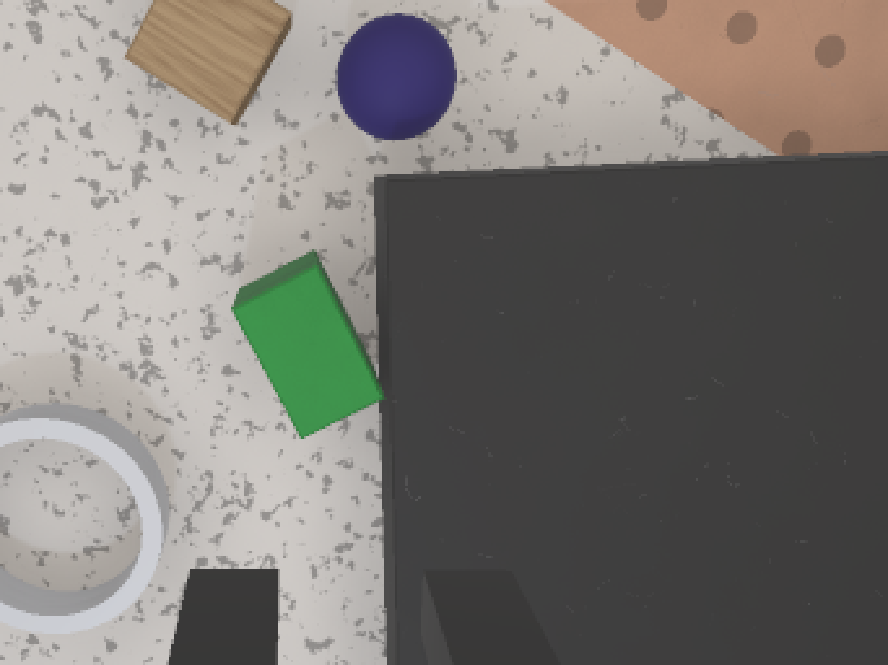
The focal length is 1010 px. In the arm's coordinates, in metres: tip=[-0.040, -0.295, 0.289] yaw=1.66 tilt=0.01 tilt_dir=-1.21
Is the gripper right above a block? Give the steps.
Block: pixel (307, 344)
Going straight down, the gripper lands at: (320, 342)
Offset right in the picture ~ -0.005 m
Offset up in the picture ~ -0.001 m
Picture right, in the arm's axes = (cos(yaw), sin(yaw)) = (cos(1.66), sin(1.66)) = (-0.089, 0.996)
Picture up, in the arm's axes = (-sin(yaw), cos(yaw)) = (-0.996, -0.089)
Move = offset right * picture right + offset up * picture up = -0.005 * (-0.089, 0.996) + (-0.001) * (-0.996, -0.089) = (0.001, -0.005) m
New position = tip + move = (-0.040, -0.295) + (0.001, -0.005) = (-0.039, -0.300) m
Distance to move = sqrt(0.001**2 + (-0.005)**2) = 0.005 m
Lined up (within 0.02 m)? 0.005 < 0.02, so yes
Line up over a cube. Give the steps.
Cube: pixel (209, 35)
Going straight down, the gripper lands at: (320, 342)
Offset right in the picture ~ -0.039 m
Offset up in the picture ~ 0.102 m
Picture right, in the arm's axes = (cos(yaw), sin(yaw)) = (cos(1.66), sin(1.66)) = (-0.089, 0.996)
Picture up, in the arm's axes = (-sin(yaw), cos(yaw)) = (-0.996, -0.089)
Move = offset right * picture right + offset up * picture up = -0.039 * (-0.089, 0.996) + 0.102 * (-0.996, -0.089) = (-0.098, -0.048) m
New position = tip + move = (-0.040, -0.295) + (-0.098, -0.048) = (-0.138, -0.343) m
Distance to move = sqrt((-0.098)**2 + (-0.048)**2) = 0.109 m
Already lined up (within 0.02 m)? 0.109 >= 0.02, so no
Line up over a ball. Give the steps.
Ball: pixel (395, 76)
Going straight down, the gripper lands at: (320, 342)
Offset right in the picture ~ 0.024 m
Offset up in the picture ~ 0.089 m
Picture right, in the arm's axes = (cos(yaw), sin(yaw)) = (cos(1.66), sin(1.66)) = (-0.089, 0.996)
Picture up, in the arm's axes = (-sin(yaw), cos(yaw)) = (-0.996, -0.089)
Move = offset right * picture right + offset up * picture up = 0.024 * (-0.089, 0.996) + 0.089 * (-0.996, -0.089) = (-0.091, 0.016) m
New position = tip + move = (-0.040, -0.295) + (-0.091, 0.016) = (-0.131, -0.279) m
Distance to move = sqrt((-0.091)**2 + 0.016**2) = 0.092 m
Already lined up (within 0.02 m)? 0.092 >= 0.02, so no
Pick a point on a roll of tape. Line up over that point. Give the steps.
Roll of tape: pixel (19, 593)
Going straight down, the gripper lands at: (320, 342)
Offset right in the picture ~ -0.125 m
Offset up in the picture ~ -0.116 m
Picture right, in the arm's axes = (cos(yaw), sin(yaw)) = (cos(1.66), sin(1.66)) = (-0.089, 0.996)
Picture up, in the arm's axes = (-sin(yaw), cos(yaw)) = (-0.996, -0.089)
Move = offset right * picture right + offset up * picture up = -0.125 * (-0.089, 0.996) + (-0.116) * (-0.996, -0.089) = (0.127, -0.114) m
New position = tip + move = (-0.040, -0.295) + (0.127, -0.114) = (0.087, -0.409) m
Distance to move = sqrt(0.127**2 + (-0.114)**2) = 0.171 m
Already lined up (within 0.02 m)? 0.171 >= 0.02, so no
